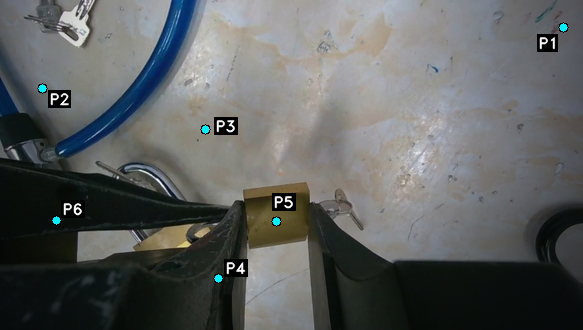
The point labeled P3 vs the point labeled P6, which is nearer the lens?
The point labeled P6
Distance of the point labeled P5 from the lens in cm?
About 14 centimetres
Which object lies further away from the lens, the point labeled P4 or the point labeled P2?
The point labeled P2
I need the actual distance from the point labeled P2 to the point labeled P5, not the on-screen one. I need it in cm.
About 20 centimetres
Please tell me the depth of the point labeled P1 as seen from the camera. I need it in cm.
About 14 centimetres
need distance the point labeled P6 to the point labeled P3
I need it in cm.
About 11 centimetres
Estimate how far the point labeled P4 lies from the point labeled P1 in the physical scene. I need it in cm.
About 18 centimetres
